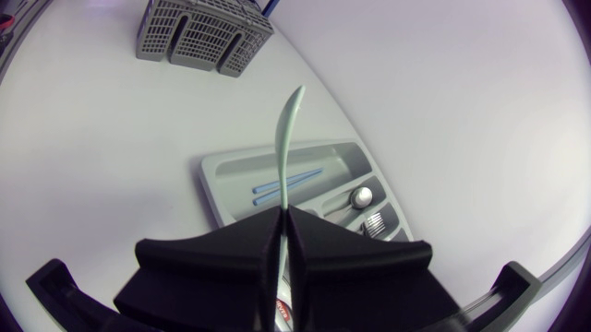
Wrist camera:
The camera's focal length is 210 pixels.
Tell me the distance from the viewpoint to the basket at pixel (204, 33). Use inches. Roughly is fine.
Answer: 11 inches.
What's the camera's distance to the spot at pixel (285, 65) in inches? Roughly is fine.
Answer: 23 inches.
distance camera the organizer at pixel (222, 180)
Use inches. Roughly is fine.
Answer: 10 inches.
